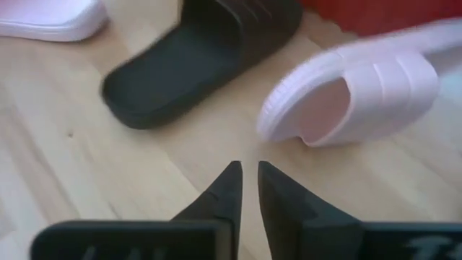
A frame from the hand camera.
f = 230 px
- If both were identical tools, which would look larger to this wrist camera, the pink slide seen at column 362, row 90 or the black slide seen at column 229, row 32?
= the pink slide
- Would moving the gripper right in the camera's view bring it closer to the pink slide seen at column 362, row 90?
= yes
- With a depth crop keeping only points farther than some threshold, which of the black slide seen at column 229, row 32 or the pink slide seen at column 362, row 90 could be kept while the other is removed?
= the black slide
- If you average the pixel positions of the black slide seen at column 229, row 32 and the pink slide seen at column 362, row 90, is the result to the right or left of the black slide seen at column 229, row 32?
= right
